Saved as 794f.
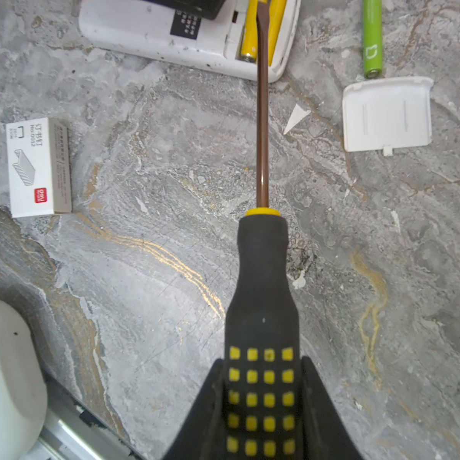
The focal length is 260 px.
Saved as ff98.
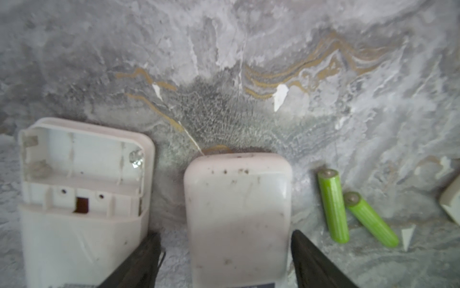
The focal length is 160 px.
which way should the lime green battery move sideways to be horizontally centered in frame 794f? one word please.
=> left
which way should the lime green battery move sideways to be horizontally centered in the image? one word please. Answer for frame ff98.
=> left
